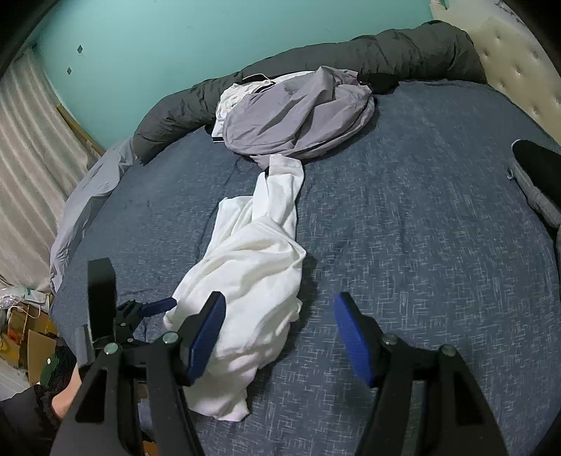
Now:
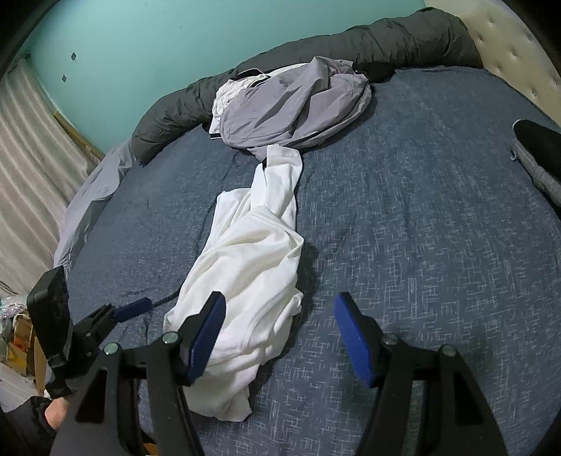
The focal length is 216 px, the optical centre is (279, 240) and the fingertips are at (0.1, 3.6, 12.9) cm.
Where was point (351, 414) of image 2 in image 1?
[343, 416]
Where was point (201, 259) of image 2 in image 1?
[204, 262]
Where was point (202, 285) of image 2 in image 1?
[203, 287]
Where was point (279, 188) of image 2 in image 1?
[281, 197]
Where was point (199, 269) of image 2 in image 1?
[201, 273]
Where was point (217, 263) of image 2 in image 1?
[219, 268]
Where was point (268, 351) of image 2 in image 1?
[267, 354]
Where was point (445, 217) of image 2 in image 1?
[439, 234]
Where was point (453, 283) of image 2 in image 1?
[443, 298]
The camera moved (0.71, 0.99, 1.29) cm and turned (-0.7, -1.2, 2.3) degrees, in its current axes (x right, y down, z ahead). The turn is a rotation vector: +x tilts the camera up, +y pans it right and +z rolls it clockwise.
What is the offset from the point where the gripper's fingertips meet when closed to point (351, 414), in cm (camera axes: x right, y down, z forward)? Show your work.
In image 1: (343, 416)
Lens distortion: too large to triangulate
Depth by eye ≈ 15.1 cm
Right of the camera ≈ 7.0 cm
Down from the camera ≈ 17.0 cm
Offset = (right, down, depth) - fingertips = (7.0, 17.0, 15.1) - (0.1, 3.6, 12.9) = (6.9, 13.4, 2.2) cm
Between the fingers? no
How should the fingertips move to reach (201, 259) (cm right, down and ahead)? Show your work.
In image 1: (204, 262)
Lens distortion: small
Corrected for the turn = (204, 262) rotated by (0.7, 1.2, -2.3) degrees = (210, 262)
Parallax in x = 210 - 201 = 9 px, too small to triangulate
Depth by eye ≈ 27.3 cm
Right of the camera ≈ -10.4 cm
Down from the camera ≈ 2.4 cm
Offset = (right, down, depth) - fingertips = (-10.4, 2.4, 27.3) - (0.1, 3.6, 12.9) = (-10.5, -1.2, 14.4) cm
Between the fingers? no
